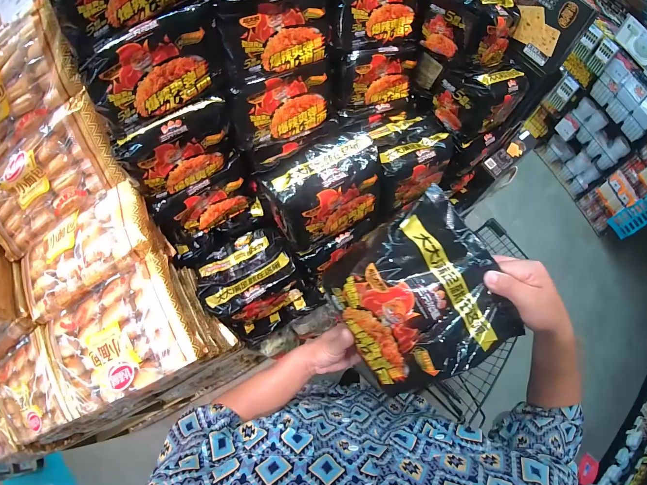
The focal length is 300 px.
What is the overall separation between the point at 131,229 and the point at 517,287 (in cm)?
55.3

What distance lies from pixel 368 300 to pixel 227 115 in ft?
1.18

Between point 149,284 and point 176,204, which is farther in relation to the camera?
point 176,204

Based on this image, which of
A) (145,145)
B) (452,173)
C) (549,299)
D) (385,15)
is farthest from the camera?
(452,173)

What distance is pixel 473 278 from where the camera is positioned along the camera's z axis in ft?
1.02

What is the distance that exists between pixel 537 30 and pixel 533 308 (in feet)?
1.95

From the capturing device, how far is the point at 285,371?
0.44m

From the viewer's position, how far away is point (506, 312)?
29.7 cm

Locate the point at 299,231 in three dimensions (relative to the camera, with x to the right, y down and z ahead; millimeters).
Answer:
(-43, -20, 540)

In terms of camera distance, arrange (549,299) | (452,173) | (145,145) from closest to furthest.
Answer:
(549,299) → (145,145) → (452,173)

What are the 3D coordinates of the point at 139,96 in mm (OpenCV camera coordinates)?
(-262, -192, 320)

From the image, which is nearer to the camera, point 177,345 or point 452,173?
point 177,345

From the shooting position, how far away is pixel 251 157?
0.53m

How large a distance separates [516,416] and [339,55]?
2.298ft

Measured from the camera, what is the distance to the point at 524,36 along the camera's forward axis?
17.04 inches

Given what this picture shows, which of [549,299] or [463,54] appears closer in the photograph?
[549,299]

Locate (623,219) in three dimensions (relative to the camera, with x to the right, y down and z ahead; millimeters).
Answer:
(2334, -150, 1448)

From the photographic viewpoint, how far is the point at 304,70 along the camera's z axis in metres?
0.46

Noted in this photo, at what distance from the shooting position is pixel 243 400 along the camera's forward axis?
0.43 m

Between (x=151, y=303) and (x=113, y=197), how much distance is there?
0.20 m

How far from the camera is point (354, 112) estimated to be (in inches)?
22.90

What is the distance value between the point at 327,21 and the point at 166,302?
1.763ft

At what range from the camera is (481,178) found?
77.7 cm
